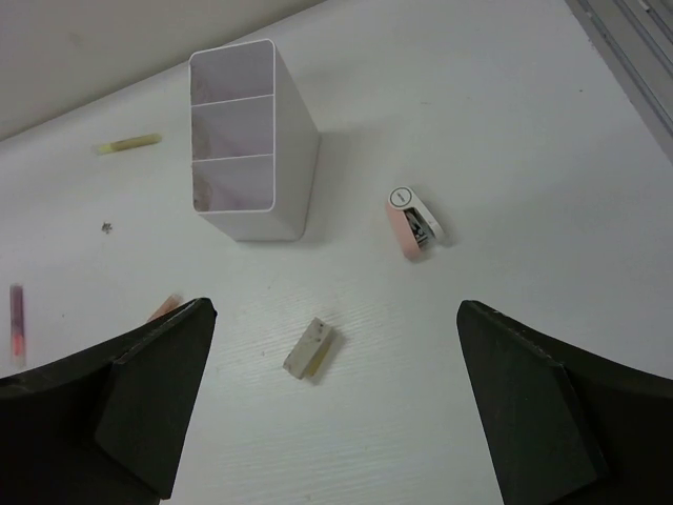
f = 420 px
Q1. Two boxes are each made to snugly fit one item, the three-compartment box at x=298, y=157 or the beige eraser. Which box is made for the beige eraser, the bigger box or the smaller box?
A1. the smaller box

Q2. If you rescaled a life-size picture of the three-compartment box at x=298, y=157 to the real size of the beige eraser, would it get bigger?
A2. no

